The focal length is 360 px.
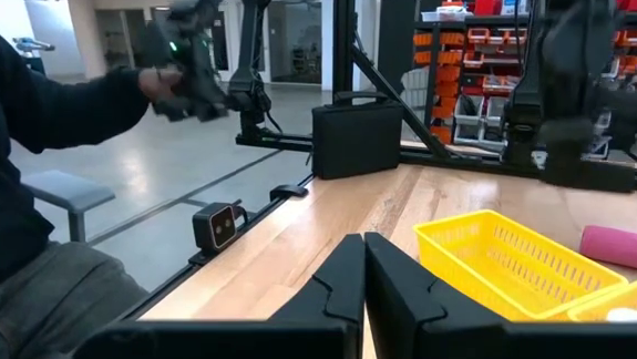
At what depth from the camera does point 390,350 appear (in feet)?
0.24

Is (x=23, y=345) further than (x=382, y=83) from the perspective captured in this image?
No

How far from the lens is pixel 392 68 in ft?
11.57

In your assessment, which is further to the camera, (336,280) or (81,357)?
(336,280)

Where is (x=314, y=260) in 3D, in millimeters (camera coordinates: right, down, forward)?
(-5, 99, 433)

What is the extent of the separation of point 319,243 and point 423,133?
0.39 m

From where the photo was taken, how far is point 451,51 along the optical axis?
2370 millimetres

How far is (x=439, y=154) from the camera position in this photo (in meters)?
0.75

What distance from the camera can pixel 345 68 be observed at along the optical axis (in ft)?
2.48

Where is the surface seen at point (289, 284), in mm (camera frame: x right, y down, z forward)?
(-31, 115, 391)

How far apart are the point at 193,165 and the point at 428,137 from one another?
101.91 inches

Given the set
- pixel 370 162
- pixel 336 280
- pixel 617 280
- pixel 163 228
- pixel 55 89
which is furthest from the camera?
pixel 163 228

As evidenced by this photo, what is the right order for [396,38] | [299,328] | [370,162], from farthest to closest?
[396,38]
[370,162]
[299,328]

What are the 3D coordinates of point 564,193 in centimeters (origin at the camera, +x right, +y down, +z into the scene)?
(43.8, 2.5, 62.4)

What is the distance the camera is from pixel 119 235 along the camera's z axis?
1966mm

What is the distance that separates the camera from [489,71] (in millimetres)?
2250

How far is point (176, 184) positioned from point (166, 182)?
0.10m

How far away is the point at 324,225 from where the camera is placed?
51.7 cm

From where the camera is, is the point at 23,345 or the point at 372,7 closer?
the point at 23,345

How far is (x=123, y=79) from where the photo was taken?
0.52 meters

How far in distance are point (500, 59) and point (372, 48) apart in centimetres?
161.3

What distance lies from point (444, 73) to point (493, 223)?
7.402 feet

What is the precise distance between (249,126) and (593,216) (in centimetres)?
73.1
